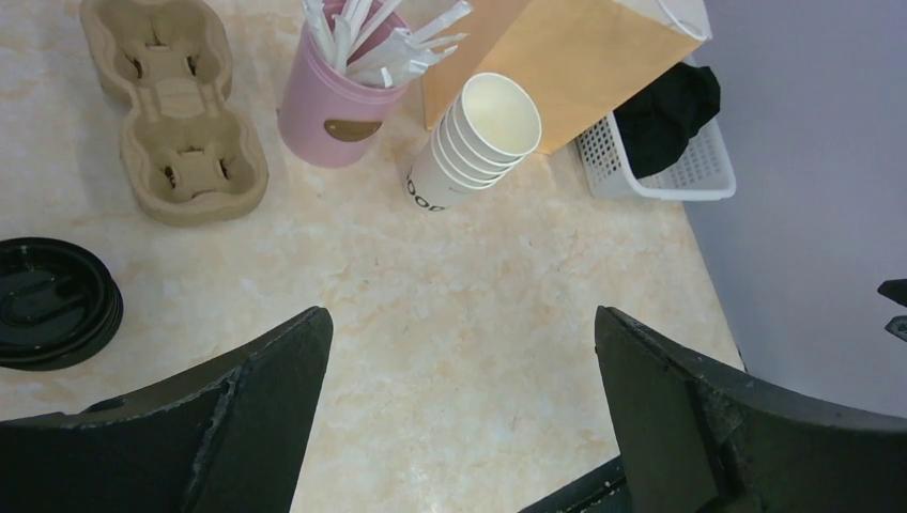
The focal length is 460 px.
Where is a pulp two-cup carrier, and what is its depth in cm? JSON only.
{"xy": [177, 107], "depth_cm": 39.6}
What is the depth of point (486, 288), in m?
0.585
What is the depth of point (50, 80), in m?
0.422
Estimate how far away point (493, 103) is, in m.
0.461
